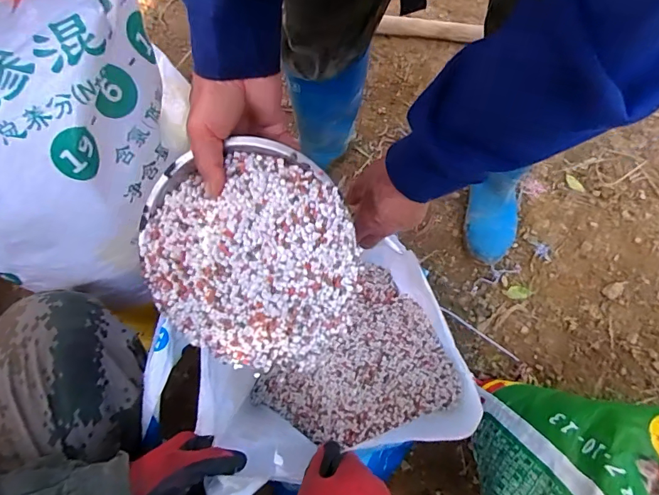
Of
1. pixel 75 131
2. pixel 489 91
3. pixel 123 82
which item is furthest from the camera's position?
pixel 123 82

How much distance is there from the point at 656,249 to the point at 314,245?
79.9 cm

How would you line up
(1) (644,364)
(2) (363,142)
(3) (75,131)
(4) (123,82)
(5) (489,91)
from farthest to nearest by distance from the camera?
(2) (363,142)
(1) (644,364)
(4) (123,82)
(3) (75,131)
(5) (489,91)

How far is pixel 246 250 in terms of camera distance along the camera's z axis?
1.116 ft

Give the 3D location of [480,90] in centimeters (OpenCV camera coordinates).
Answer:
(11.2, -11.7, 31.4)

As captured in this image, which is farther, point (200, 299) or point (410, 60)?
point (410, 60)

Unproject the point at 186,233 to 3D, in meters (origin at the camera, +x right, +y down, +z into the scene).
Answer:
(-0.119, -0.012, 0.353)

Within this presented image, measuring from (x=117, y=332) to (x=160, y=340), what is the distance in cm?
5.8

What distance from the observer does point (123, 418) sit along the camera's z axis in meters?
0.482

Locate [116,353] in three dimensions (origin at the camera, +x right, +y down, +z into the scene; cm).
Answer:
(-24.5, 12.1, 48.6)

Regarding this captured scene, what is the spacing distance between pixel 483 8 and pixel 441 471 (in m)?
1.020

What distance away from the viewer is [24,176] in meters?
0.390

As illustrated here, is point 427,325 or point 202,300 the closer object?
point 202,300

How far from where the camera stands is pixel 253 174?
13.79 inches

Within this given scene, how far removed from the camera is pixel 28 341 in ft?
1.429

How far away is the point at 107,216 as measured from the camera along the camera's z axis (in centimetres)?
45.8

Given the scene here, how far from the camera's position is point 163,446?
16.66 inches

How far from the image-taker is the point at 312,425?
1.844 ft

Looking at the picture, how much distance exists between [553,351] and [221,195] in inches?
26.30

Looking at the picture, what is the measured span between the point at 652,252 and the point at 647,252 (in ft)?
0.033

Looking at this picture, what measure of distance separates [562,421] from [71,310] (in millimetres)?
591

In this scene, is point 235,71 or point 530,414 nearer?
point 235,71

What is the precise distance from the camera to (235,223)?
34.4cm
